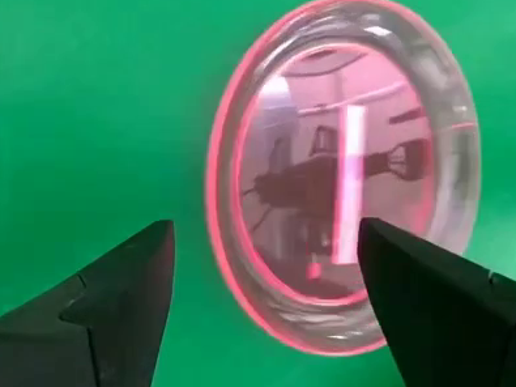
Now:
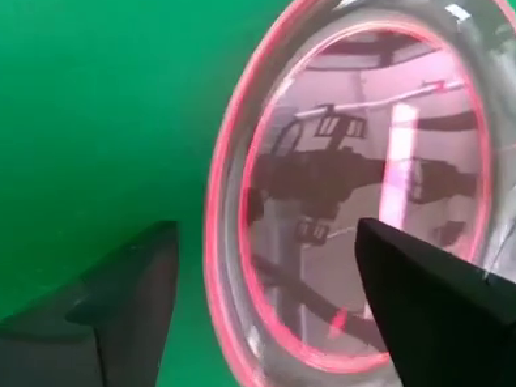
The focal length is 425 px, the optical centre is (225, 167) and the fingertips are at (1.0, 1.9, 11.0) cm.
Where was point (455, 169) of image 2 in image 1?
[404, 150]
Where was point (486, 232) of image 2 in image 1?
[432, 204]
